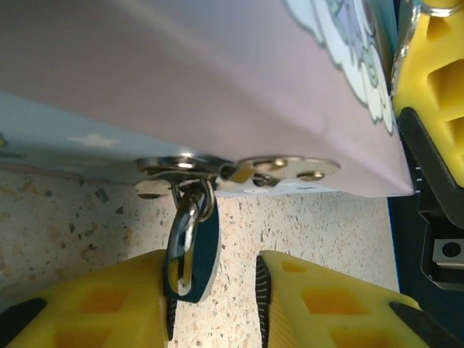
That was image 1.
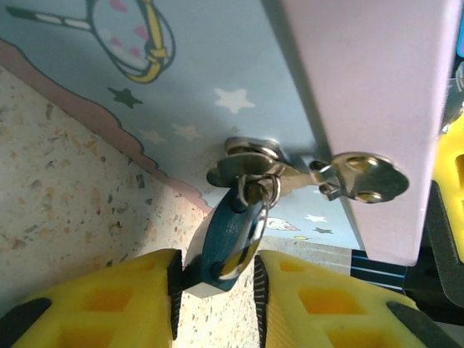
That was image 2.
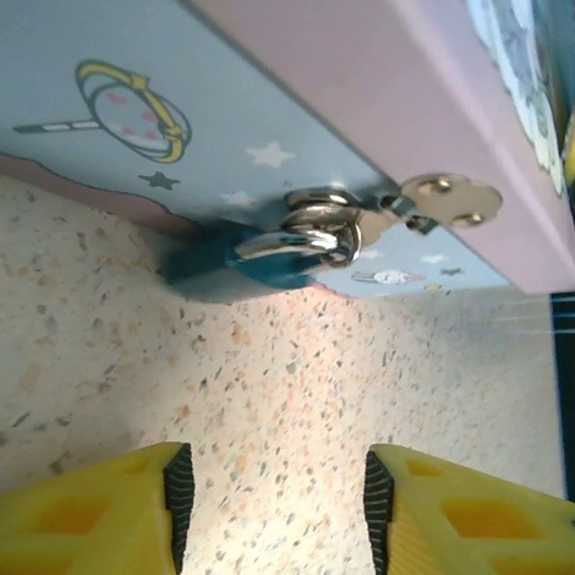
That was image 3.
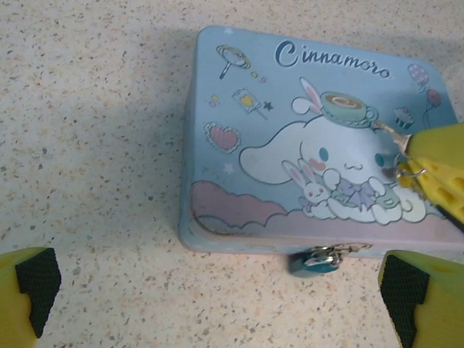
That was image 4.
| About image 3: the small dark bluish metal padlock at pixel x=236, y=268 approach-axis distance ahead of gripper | 1.6 cm |
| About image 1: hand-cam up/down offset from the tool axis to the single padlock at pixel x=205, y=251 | up by 1.5 cm |
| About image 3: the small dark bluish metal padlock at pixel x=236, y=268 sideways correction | left by 0.8 cm |
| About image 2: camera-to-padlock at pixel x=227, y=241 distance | 7.8 cm |
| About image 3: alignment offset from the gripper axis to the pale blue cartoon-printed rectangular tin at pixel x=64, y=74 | left by 2.4 cm, then up by 7.1 cm |
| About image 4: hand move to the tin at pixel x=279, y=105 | right by 3.5 cm, then up by 1.0 cm, then forward by 10.8 cm |
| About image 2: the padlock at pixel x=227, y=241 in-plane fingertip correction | right by 0.3 cm, then up by 1.7 cm |
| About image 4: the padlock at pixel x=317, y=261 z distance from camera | 18.8 cm |
